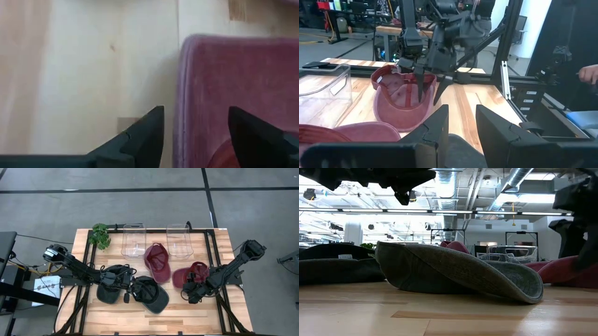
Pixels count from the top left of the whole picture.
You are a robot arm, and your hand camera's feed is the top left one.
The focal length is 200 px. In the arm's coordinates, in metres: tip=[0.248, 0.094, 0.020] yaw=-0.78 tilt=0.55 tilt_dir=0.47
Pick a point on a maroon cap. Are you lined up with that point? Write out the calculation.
Maroon cap: at (270, 83)
Going straight down, the gripper lands at: (186, 112)
Error right in the picture: about 0.066 m
Error up in the picture: about 0.022 m
Picture right, in the arm's axes = (cos(yaw), sin(yaw)) = (cos(-0.78), sin(-0.78)) = (0.711, -0.703)
Picture up, in the arm's axes = (-sin(yaw), cos(yaw)) = (0.703, 0.711)
Move = error right * picture right + error up * picture up = 0.066 * (0.711, -0.703) + 0.022 * (0.703, 0.711) = (0.062, -0.031) m
Goal = tip + move = (0.248, 0.094) + (0.062, -0.031) = (0.310, 0.063) m
Length of the move = sqrt(0.062^2 + (-0.031)^2) = 0.069 m
Lined up (within 0.02 m)? 0.069 >= 0.02, so no
